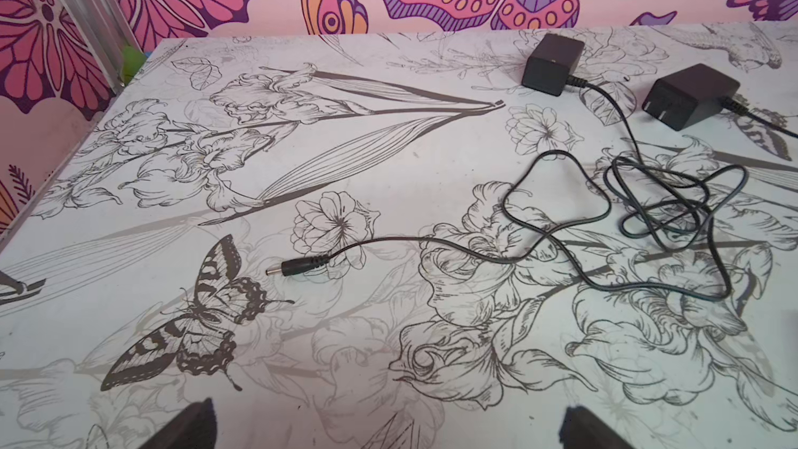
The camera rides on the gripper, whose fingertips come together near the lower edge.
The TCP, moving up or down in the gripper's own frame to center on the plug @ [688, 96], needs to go 0.046m up.
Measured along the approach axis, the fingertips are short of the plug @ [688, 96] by 0.206m.
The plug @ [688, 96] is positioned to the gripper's right.
